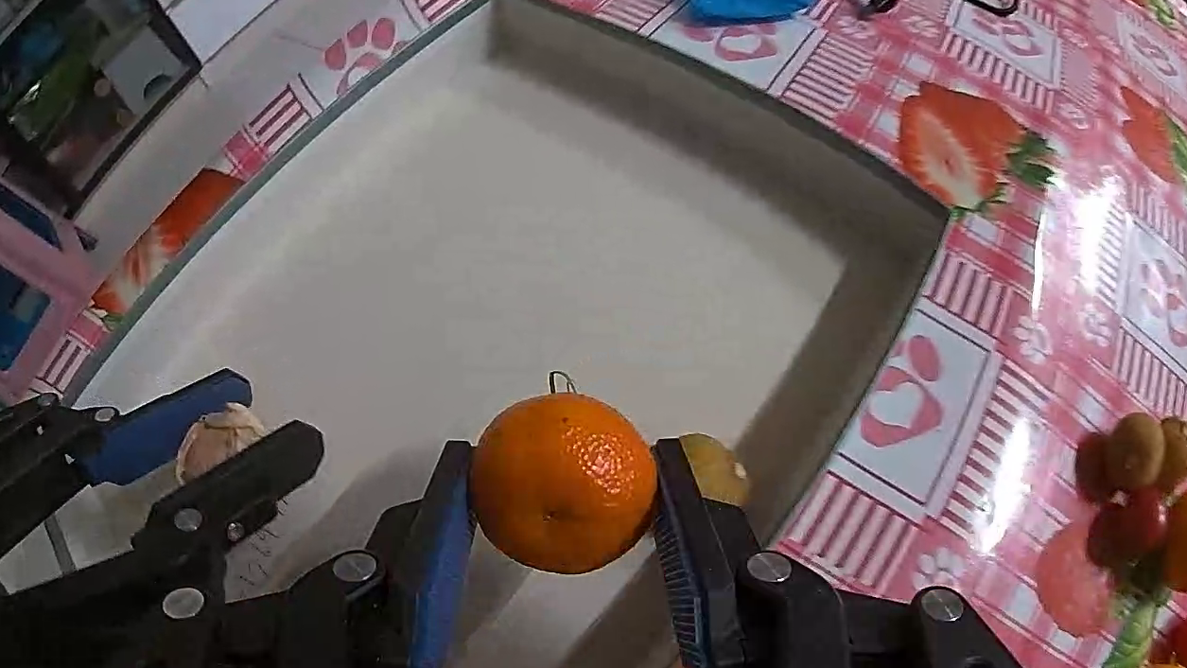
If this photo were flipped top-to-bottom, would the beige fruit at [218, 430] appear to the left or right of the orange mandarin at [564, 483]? left
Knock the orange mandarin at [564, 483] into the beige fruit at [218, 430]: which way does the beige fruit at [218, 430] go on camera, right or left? left
